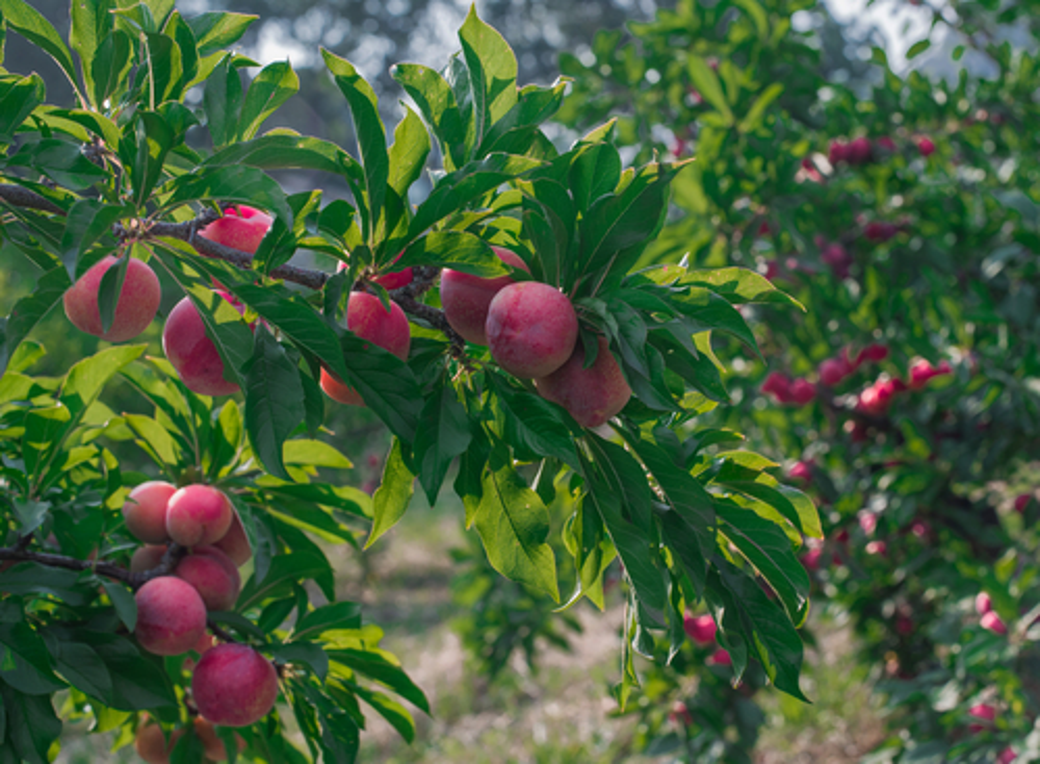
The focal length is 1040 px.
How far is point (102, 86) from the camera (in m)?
0.600
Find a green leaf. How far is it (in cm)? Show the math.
Position in the image: (365, 132)
Endpoints: (344, 59), (377, 230)
Size in pixels = √((377 - 344)² + (230 - 59)²) = 174 px
Actual size ≈ 9.0 cm
Depth = focal length · actual size / size in pixels = 1040 · 9.0 / 174 = 53.8 cm
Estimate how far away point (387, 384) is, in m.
0.536
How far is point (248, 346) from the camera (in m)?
0.548
